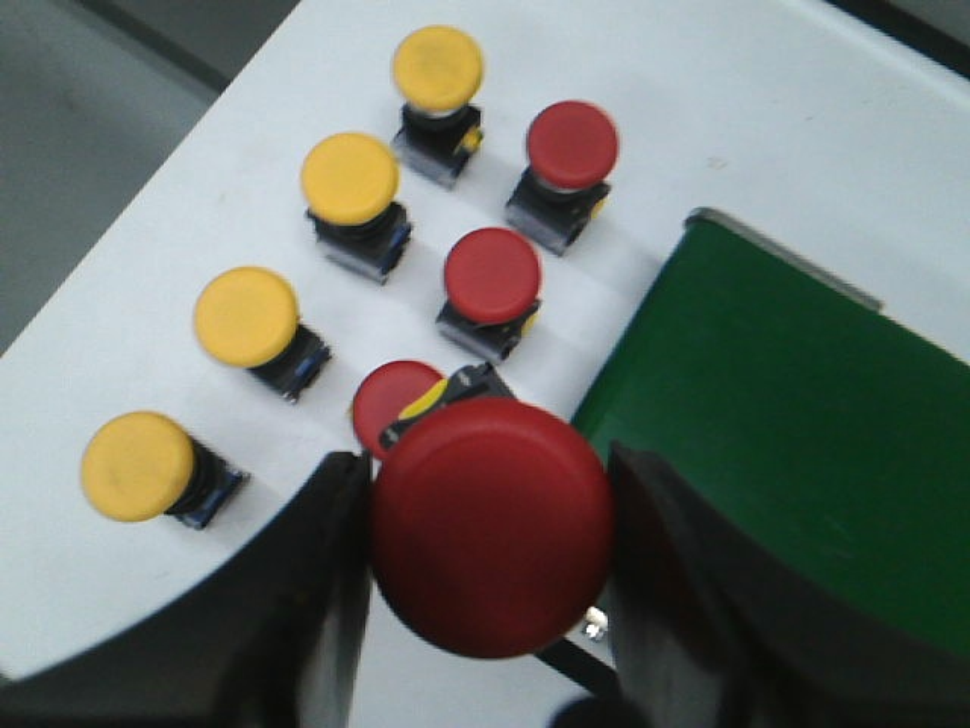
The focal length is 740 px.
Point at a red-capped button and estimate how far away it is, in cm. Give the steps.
Location: (570, 143)
Edges: (526, 144), (617, 144)
Size in the image = 617 - 526 = 91 px
Actual size ≈ 3.7 cm
Depth = focal length × actual size / size in the image = 740 × 3.7 / 91 = 30.1 cm
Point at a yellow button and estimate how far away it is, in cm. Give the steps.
Location: (247, 314)
Edges: (210, 353), (284, 279)
Size in the image = √((284 - 210)² + (353 - 279)²) = 105 px
Actual size ≈ 3.8 cm
Depth = focal length × actual size / size in the image = 740 × 3.8 / 105 = 26.8 cm
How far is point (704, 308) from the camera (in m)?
0.291
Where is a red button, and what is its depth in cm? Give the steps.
Location: (493, 507)
Edges: (492, 398), (492, 657)
Size in the image = 657 - 398 = 259 px
Actual size ≈ 3.8 cm
Depth = focal length × actual size / size in the image = 740 × 3.8 / 259 = 10.9 cm
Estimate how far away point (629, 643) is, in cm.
10.4
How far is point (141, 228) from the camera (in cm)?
36.5
